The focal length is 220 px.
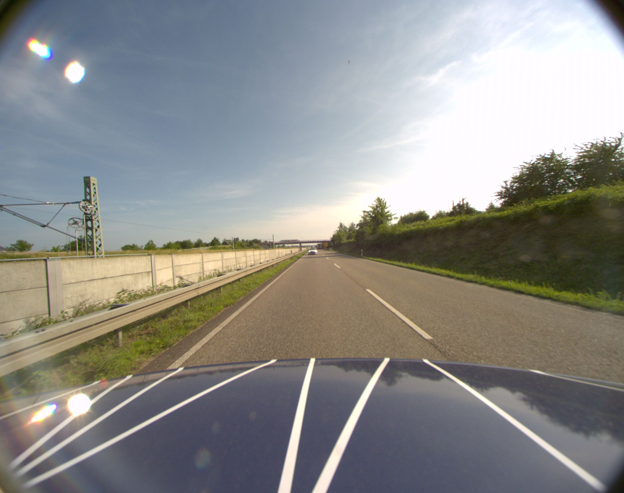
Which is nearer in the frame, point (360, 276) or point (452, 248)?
point (360, 276)

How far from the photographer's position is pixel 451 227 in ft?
63.8

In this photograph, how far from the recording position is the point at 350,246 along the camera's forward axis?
6312 centimetres

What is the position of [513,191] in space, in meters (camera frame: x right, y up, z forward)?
(28.52, 8.26, 31.26)

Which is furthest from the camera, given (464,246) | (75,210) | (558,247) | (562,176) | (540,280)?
(562,176)

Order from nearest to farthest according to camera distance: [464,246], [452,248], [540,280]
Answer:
[540,280]
[464,246]
[452,248]

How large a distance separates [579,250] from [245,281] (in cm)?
1360

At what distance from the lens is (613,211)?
8797 millimetres

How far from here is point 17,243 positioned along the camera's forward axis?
40.6 metres

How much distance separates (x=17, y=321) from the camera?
7590 millimetres

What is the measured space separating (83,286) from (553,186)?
42.8 m

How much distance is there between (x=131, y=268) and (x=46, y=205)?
4.19m

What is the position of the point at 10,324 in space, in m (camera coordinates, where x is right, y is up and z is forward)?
(-10.28, -2.55, 7.44)

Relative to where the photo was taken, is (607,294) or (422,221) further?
(422,221)

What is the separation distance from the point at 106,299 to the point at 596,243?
2063cm

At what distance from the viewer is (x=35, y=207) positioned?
452 inches

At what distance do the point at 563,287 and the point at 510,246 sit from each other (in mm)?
4733

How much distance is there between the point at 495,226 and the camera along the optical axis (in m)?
14.4

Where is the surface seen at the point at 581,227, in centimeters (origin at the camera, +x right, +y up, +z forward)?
(1129, 90, 923)

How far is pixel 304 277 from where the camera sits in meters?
12.0

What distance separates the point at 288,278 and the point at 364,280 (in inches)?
160

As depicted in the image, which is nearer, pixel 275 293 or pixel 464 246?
pixel 275 293

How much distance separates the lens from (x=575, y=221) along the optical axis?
978 cm
